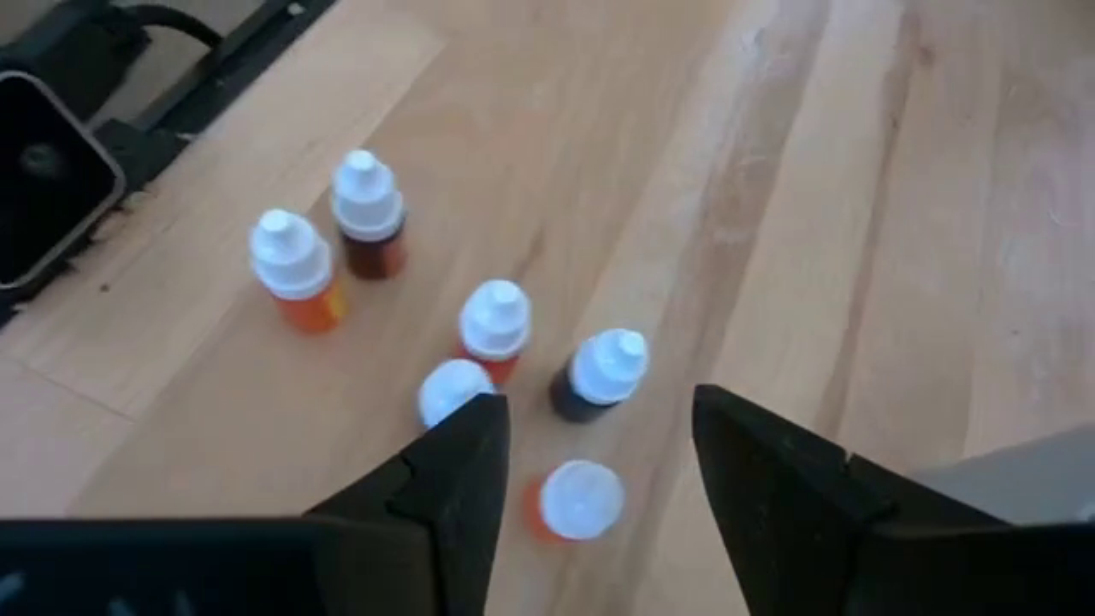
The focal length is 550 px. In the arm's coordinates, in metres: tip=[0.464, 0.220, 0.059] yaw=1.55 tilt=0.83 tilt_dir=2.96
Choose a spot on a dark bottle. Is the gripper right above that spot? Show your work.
Dark bottle: pixel (603, 372)
Going straight down, the gripper lands at: (550, 461)
Gap right in the picture ≈ 0.006 m
Gap up in the picture ≈ 0.014 m
Picture right, in the arm's axes = (cos(yaw), sin(yaw)) = (cos(1.55), sin(1.55)) = (0.021, 1.000)
Picture up, in the arm's axes = (-sin(yaw), cos(yaw)) = (-1.000, 0.021)
Move = gap right × picture right + gap up × picture up = 0.006 × (0.021, 1.000) + 0.014 × (-1.000, 0.021) = (-0.014, 0.006) m
New position = tip + move = (0.464, 0.220) + (-0.014, 0.006) = (0.450, 0.226) m
Length of the move = √((-0.014)² + 0.006²) = 0.015 m
Lined up (within 0.02 m)? 0.015 < 0.02, so yes
